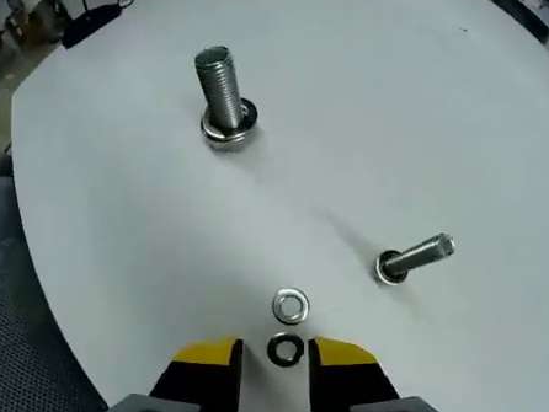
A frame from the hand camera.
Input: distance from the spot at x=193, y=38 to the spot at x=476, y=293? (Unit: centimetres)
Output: ~33.6 centimetres
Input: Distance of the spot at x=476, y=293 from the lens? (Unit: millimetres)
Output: ~129 millimetres
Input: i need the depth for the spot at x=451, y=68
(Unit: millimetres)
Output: ~213 millimetres
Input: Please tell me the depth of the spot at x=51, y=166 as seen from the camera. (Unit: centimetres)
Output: ~17.4 centimetres
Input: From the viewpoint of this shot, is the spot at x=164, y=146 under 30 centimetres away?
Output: yes
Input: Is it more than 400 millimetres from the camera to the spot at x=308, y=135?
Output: no
